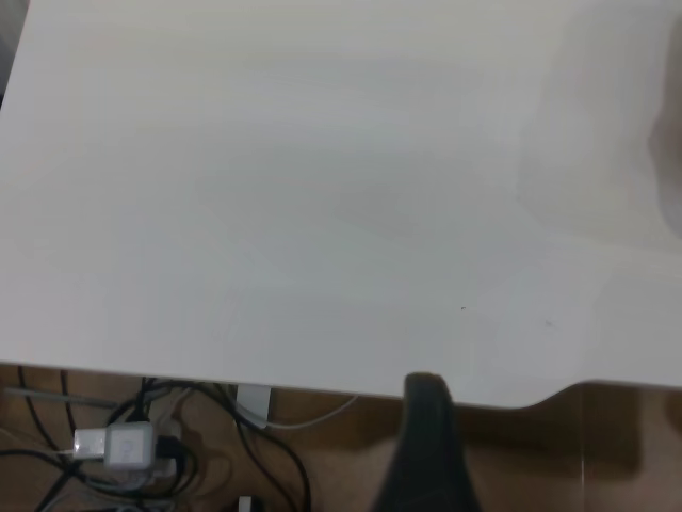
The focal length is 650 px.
[request] How far back from the lens is point column 190, row 43?
[reply] Approximately 0.518 m.
[request] How far away from the viewer does point column 594, row 306 sit?
[reply] Approximately 0.459 m.
[request] Estimate the real-world distance between point column 594, row 306 and point column 534, row 325.
[reply] Approximately 0.045 m.
[request] Point column 222, row 26 — depth?
[reply] Approximately 0.523 m.
[request] How far away does point column 174, row 305 sit from the point where this was shot?
[reply] Approximately 0.457 m.
[request] How far does point column 534, row 325 lie from the point of view of this shot?
[reply] Approximately 0.454 m.
[request] How far is point column 598, row 483 from me, looking through this camera?
[reply] Approximately 1.271 m.
[request] What's the distance from my viewpoint to point column 501, row 467?
[reply] Approximately 1.282 m.
